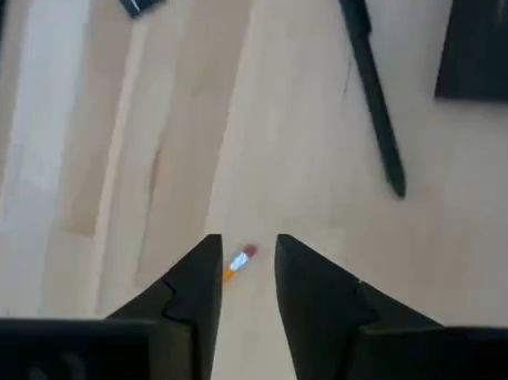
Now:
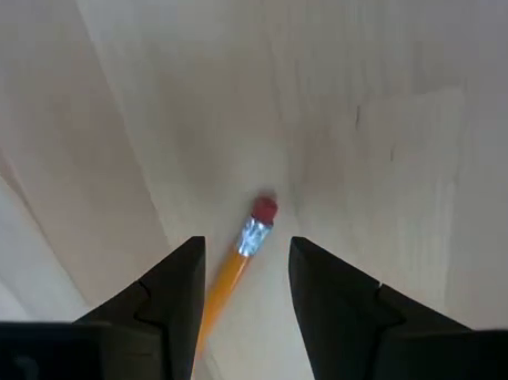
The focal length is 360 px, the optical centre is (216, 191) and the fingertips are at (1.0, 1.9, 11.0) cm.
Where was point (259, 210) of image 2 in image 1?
[248, 249]
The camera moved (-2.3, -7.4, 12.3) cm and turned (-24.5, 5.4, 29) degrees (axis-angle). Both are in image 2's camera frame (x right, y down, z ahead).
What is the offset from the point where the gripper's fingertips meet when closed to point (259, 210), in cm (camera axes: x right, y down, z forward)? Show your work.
In image 1: (248, 249)
Lens distortion: small
Corrected for the turn = (248, 249) rotated by (24.5, -5.4, -29) degrees = (201, 84)
Parallax in y = 84 − 210 = -126 px
Pixels from centre = 84 − 191 = -107 px
Depth = (focal length × move down − pixels from centre × move ahead) / parallax = (360 × (-7.4) − (-107) × 12.3) / (-126) = (-2664 − (-1316.1)) / (-126) = -1347.9 / (-126) = 10.7 cm
Right of the camera = (x − centre x) × depth / focal length = (259 − 216) × 10.7 / 360 = 1.3 cm
Down from the camera = (y − centre y) × depth / focal length = (210 − 191) × 10.7 / 360 = 0.6 cm
Offset = (right, down, depth) − fingertips = (1.3, 0.6, 10.7) − (1.0, 1.9, 11.0) = (0.3, -1.3, -0.3) cm
Would closing now pinch that exact spot? maybe
